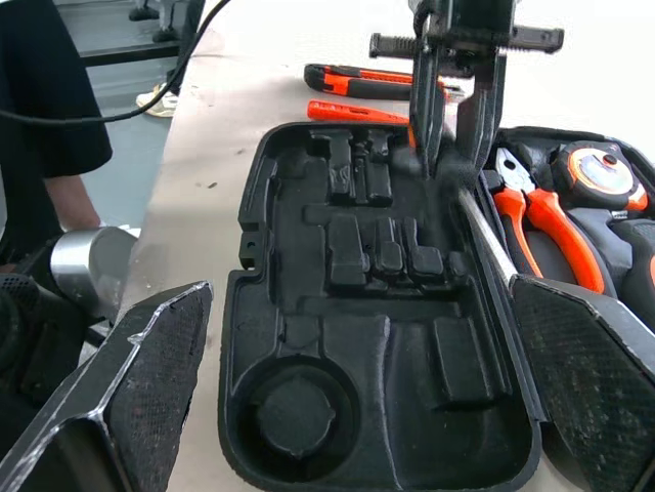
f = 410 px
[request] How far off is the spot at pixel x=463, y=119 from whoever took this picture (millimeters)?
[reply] 260 mm
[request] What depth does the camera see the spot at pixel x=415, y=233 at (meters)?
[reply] 0.24 m
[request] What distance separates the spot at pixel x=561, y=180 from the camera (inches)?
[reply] 11 in
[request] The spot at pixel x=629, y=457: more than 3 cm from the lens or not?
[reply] Yes
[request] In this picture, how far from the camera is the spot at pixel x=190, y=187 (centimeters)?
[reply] 30 cm
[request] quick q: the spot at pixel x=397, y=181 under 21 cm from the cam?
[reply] No
